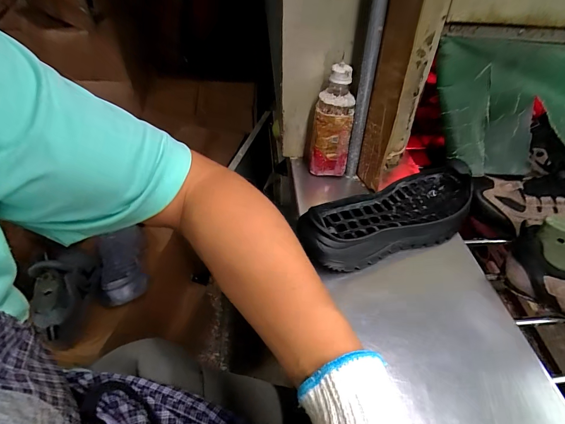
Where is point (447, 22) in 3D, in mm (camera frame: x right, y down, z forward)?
(250, -284, 463)

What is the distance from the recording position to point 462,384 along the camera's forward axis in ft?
1.00

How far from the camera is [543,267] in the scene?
38.1cm

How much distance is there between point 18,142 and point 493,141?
62.8cm

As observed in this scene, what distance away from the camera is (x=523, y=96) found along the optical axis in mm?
509

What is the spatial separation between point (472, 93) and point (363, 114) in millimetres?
197

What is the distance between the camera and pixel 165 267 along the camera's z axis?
1.01 meters

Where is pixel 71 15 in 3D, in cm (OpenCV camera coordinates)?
(-71.2, -67.4, 118.8)

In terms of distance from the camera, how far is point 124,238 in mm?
948

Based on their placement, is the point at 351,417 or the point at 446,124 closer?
the point at 351,417

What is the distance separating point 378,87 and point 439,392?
392 mm

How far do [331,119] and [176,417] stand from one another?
43.4cm

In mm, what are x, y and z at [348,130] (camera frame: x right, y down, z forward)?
(106, -128, 502)

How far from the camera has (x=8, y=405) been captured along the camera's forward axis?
228 millimetres

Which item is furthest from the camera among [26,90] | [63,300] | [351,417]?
[63,300]

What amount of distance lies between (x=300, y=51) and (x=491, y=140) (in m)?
0.49

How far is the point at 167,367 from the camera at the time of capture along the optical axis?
44.6 centimetres

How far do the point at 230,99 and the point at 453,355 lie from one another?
1421mm

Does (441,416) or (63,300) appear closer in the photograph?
(441,416)

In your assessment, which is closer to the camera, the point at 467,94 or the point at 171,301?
the point at 467,94

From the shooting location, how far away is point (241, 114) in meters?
1.52

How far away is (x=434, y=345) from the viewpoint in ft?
1.11

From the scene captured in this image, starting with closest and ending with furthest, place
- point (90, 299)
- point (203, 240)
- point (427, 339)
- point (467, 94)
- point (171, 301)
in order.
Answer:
point (203, 240), point (427, 339), point (467, 94), point (90, 299), point (171, 301)
